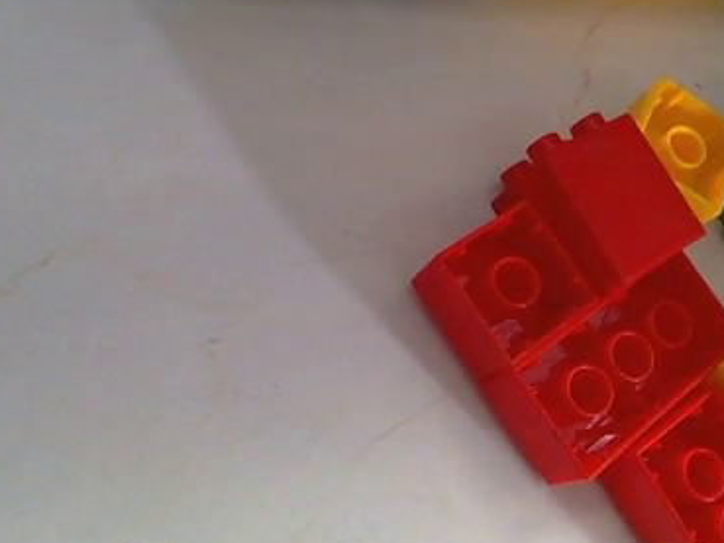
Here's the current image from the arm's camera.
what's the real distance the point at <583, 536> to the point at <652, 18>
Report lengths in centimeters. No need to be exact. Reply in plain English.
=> The real-world distance between the point at <583, 536> and the point at <652, 18> is approximately 17 cm.
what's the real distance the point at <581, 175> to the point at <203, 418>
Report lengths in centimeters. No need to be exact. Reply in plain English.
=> The real-world distance between the point at <581, 175> and the point at <203, 418> is approximately 11 cm.
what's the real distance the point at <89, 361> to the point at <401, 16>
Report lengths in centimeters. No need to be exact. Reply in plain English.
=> The real-world distance between the point at <89, 361> and the point at <401, 16> is approximately 13 cm.
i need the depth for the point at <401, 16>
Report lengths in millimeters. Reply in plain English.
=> The depth of the point at <401, 16> is 230 mm.
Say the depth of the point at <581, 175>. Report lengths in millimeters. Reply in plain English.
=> Seen from the camera, the point at <581, 175> lies at a depth of 191 mm.
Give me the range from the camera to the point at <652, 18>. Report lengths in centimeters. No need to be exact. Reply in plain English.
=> The depth of the point at <652, 18> is 26 cm.
